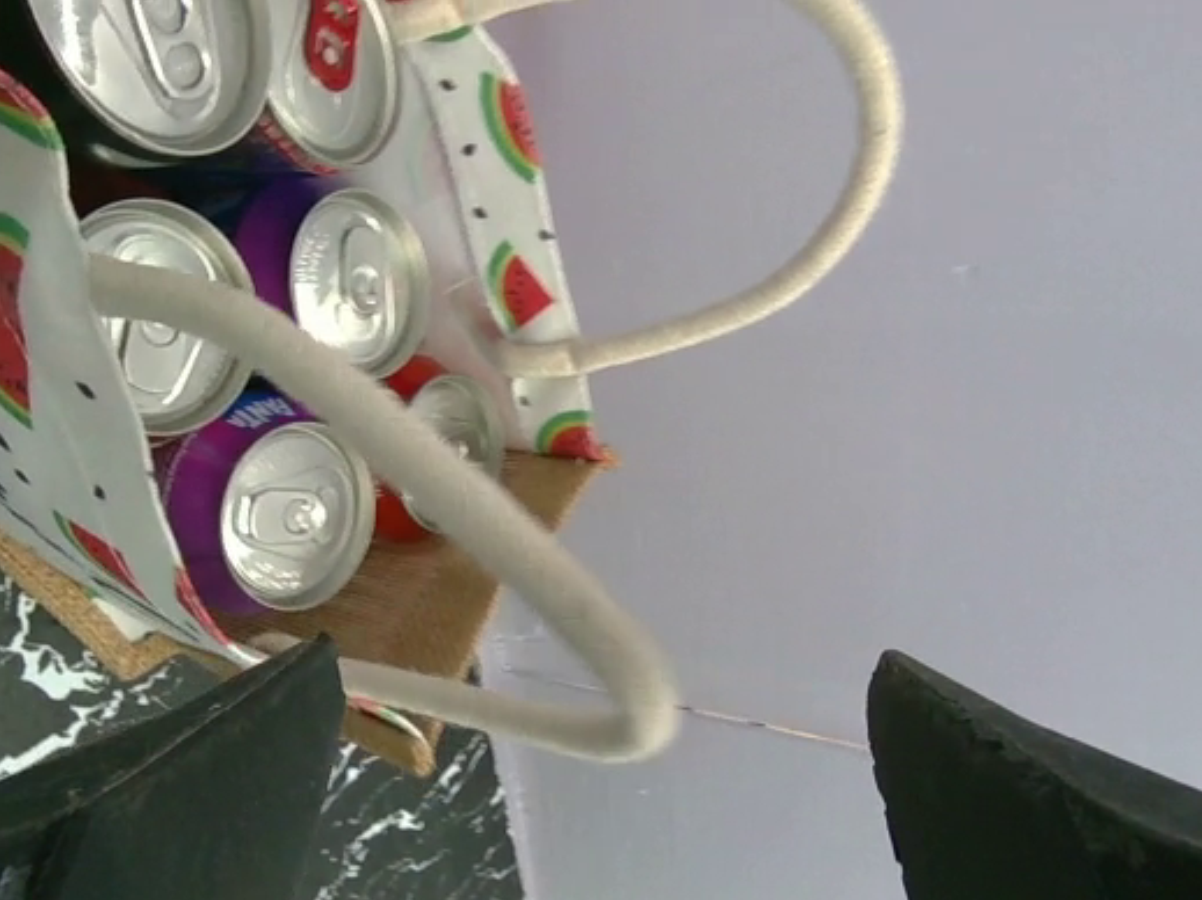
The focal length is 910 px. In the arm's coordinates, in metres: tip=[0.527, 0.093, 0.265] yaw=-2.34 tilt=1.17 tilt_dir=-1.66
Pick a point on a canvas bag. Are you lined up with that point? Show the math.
Canvas bag: at (61, 506)
Where the gripper would land if lowered vertically: (176, 583)
Gap right in the picture: about -0.008 m
Gap up in the picture: about 0.015 m
Picture right, in the arm's axes = (cos(yaw), sin(yaw)) = (cos(-2.34), sin(-2.34)) = (-0.696, -0.718)
Picture up, in the arm's axes = (-sin(yaw), cos(yaw)) = (0.718, -0.696)
Move = gap right * picture right + gap up * picture up = -0.008 * (-0.696, -0.718) + 0.015 * (0.718, -0.696) = (0.016, -0.005) m
Target = tip + move = (0.527, 0.093) + (0.016, -0.005) = (0.543, 0.088) m
Distance to move = sqrt(0.016^2 + (-0.005)^2) = 0.017 m
Lined up (within 0.02 m)? 0.017 < 0.02, so yes
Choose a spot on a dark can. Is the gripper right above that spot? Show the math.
Dark can: at (145, 77)
Where the gripper would land if lowered vertically: (176, 583)
Gap right in the picture: about -0.003 m
Gap up in the picture: about 0.100 m
Picture right, in the arm's axes = (cos(yaw), sin(yaw)) = (cos(-2.34), sin(-2.34)) = (-0.696, -0.718)
Picture up, in the arm's axes = (-sin(yaw), cos(yaw)) = (0.718, -0.696)
Move = gap right * picture right + gap up * picture up = -0.003 * (-0.696, -0.718) + 0.100 * (0.718, -0.696) = (0.074, -0.067) m
Target = tip + move = (0.527, 0.093) + (0.074, -0.067) = (0.601, 0.026) m
Distance to move = sqrt(0.074^2 + (-0.067)^2) = 0.100 m
Lined up (within 0.02 m)? 0.100 >= 0.02, so no
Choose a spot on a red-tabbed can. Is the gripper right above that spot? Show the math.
Red-tabbed can: at (453, 402)
Where the gripper would land if lowered vertically: (176, 583)
Gap right in the picture: about 0.124 m
Gap up in the picture: about 0.030 m
Picture right, in the arm's axes = (cos(yaw), sin(yaw)) = (cos(-2.34), sin(-2.34)) = (-0.696, -0.718)
Picture up, in the arm's axes = (-sin(yaw), cos(yaw)) = (0.718, -0.696)
Move = gap right * picture right + gap up * picture up = 0.124 * (-0.696, -0.718) + 0.030 * (0.718, -0.696) = (-0.065, -0.110) m
Target = tip + move = (0.527, 0.093) + (-0.065, -0.110) = (0.462, -0.017) m
Distance to move = sqrt((-0.065)^2 + (-0.110)^2) = 0.128 m
Lined up (within 0.02 m)? 0.128 >= 0.02, so no
